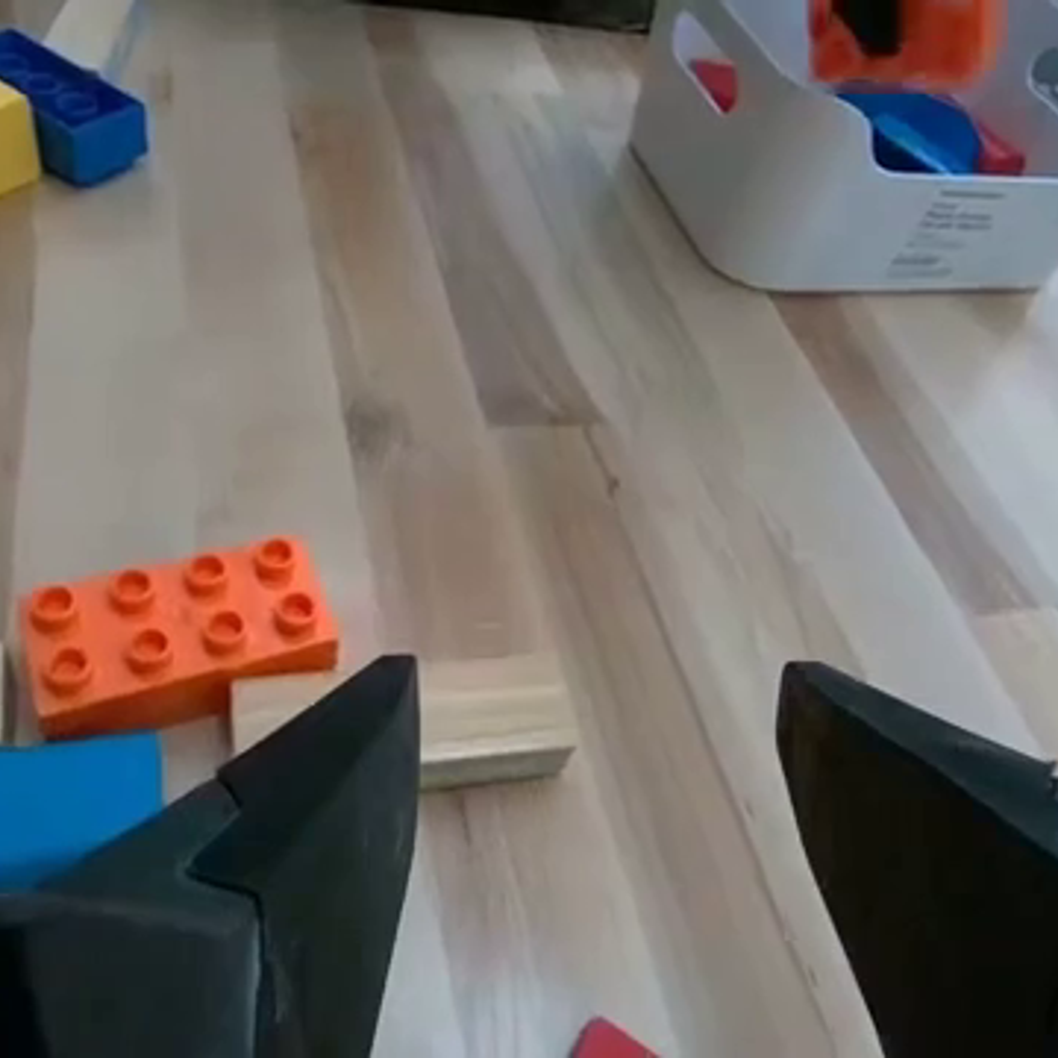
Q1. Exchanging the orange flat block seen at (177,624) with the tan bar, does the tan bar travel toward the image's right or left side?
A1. left

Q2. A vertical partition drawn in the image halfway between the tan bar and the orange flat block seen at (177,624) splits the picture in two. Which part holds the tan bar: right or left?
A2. right

